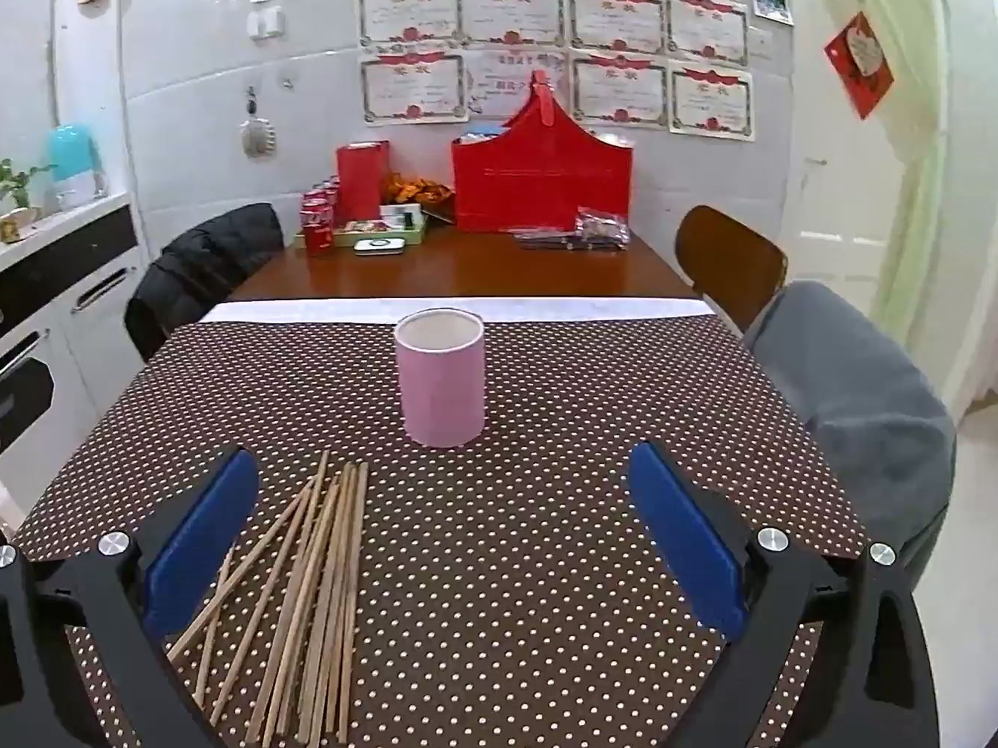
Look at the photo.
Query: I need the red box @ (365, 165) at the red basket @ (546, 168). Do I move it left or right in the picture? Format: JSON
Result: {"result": "right"}
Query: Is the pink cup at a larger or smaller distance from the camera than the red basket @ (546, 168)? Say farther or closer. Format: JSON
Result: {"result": "closer"}
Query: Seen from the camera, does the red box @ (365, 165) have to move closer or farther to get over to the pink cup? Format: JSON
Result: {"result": "closer"}
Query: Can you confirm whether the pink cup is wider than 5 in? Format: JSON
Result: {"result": false}
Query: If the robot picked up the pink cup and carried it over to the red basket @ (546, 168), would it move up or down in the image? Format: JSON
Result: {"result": "up"}
